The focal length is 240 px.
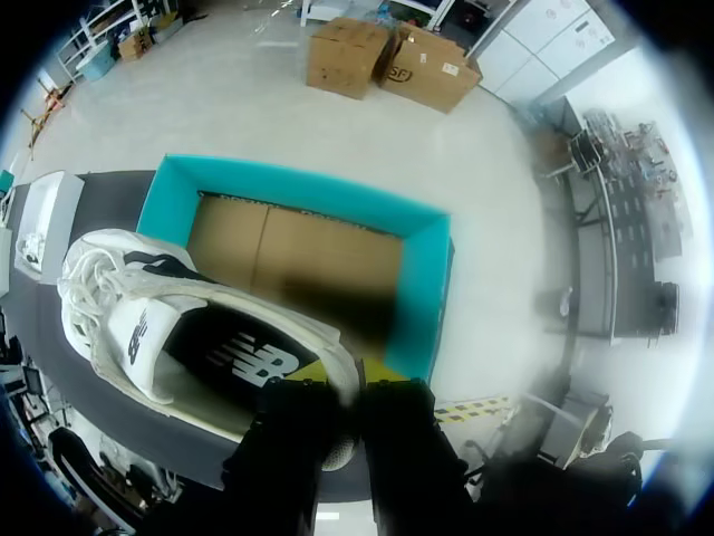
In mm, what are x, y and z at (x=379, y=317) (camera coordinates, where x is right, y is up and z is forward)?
(54, -83, 414)

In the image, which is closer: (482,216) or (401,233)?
(401,233)

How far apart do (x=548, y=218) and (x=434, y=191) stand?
137.0 centimetres

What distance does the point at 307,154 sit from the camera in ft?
4.024

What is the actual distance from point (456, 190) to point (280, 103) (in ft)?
4.320

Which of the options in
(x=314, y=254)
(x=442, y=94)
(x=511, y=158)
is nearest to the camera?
(x=314, y=254)

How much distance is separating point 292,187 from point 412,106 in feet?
5.476

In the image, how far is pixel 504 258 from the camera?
1.430m

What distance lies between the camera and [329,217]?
39.3 cm

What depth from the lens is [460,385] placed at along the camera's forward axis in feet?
4.220

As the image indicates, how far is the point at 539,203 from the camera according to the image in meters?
1.586

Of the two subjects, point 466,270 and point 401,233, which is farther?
point 466,270

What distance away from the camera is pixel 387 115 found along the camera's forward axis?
135.7 centimetres

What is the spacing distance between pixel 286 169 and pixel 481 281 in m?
1.470

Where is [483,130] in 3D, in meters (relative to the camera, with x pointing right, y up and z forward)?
(1.168, 1.227, 1.538)

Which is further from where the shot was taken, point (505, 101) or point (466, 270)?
point (505, 101)

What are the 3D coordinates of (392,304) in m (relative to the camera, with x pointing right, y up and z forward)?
(0.077, -0.060, 0.420)

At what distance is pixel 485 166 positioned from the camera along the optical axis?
148.3cm

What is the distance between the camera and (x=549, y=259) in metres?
1.546

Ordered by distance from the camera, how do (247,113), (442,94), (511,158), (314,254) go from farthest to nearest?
(511,158) → (442,94) → (247,113) → (314,254)

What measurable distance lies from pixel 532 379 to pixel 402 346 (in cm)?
204.0

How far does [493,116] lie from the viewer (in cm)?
160.2

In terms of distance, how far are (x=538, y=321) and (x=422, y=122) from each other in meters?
1.830
